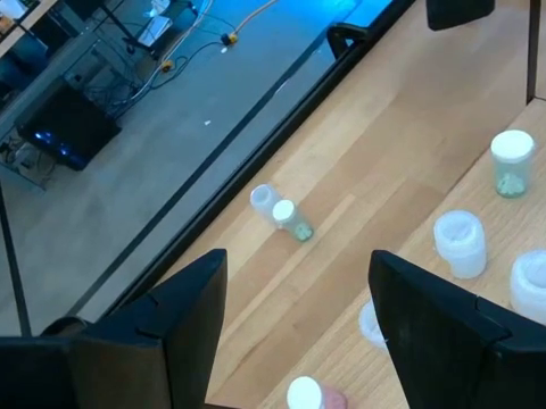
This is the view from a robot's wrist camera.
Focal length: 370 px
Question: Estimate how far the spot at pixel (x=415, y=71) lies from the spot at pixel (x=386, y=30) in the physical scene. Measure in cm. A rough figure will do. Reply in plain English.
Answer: Roughly 12 cm in a straight line.

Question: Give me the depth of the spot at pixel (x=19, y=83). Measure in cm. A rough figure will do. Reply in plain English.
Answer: Around 272 cm.

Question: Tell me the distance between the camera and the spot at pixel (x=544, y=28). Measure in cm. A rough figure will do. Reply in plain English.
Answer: Estimated at 44 cm.

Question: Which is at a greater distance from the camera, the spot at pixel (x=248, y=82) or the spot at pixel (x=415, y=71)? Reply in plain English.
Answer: The spot at pixel (x=248, y=82) sits farther back.

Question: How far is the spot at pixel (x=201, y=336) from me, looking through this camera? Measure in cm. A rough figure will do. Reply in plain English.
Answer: Roughly 8 cm.

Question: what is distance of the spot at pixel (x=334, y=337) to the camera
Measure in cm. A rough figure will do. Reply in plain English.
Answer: Somewhere near 33 cm.

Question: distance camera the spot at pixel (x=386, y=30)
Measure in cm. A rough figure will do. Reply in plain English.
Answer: 58 cm.

